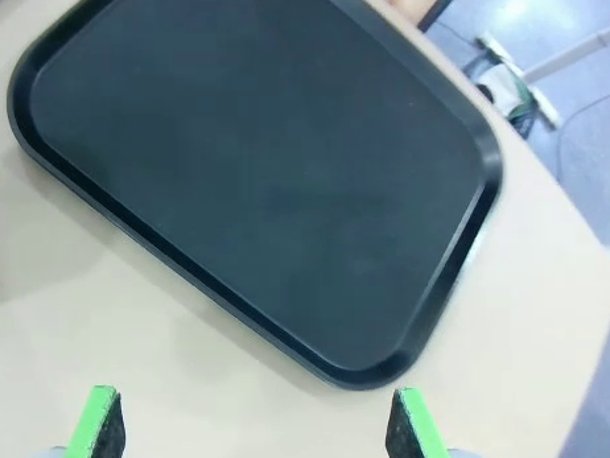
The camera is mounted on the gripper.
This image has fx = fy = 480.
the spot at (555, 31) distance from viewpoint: 77.4 inches.
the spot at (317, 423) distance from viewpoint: 12.3 inches.
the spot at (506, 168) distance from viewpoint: 16.5 inches.
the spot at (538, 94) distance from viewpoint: 69.4 inches.
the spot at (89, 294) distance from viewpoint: 10.6 inches.
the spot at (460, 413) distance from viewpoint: 14.2 inches.
